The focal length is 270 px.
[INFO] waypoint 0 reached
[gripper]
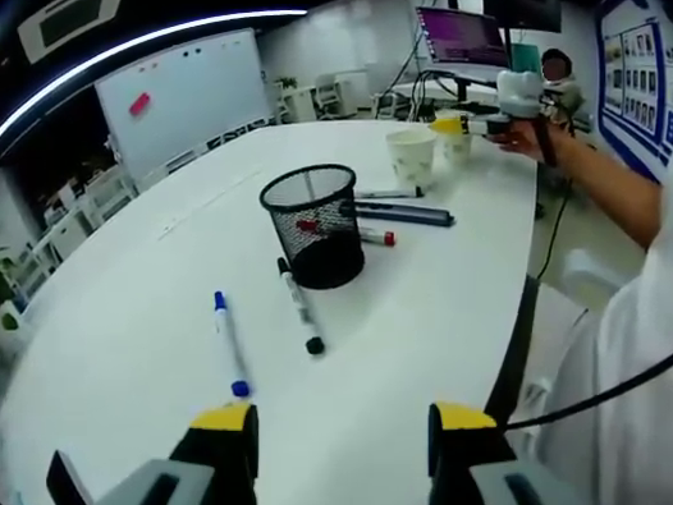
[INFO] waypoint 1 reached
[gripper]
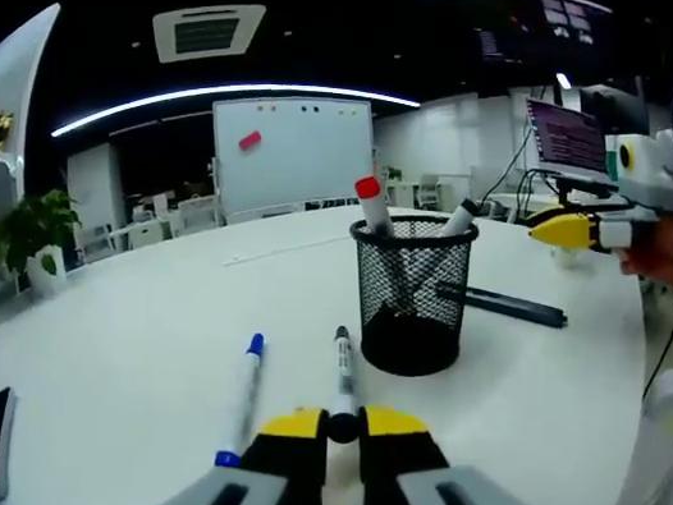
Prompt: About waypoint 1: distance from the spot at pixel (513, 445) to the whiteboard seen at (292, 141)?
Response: Looks like 142.2 centimeters.

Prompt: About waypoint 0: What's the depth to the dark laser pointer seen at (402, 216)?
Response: About 33.2 centimeters.

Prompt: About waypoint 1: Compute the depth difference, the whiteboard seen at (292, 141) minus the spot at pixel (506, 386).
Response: Close to 116.1 centimeters.

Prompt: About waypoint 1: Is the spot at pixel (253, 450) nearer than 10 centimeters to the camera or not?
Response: yep

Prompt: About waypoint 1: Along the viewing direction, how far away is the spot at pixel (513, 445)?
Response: 9.2 centimeters from the camera.

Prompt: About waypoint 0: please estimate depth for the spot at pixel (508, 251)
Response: 25.8 centimeters or so.

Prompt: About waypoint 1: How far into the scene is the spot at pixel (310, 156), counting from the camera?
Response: 135.6 centimeters or so.

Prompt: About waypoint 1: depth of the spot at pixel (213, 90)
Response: The spot at pixel (213, 90) sits about 311.4 centimeters away.

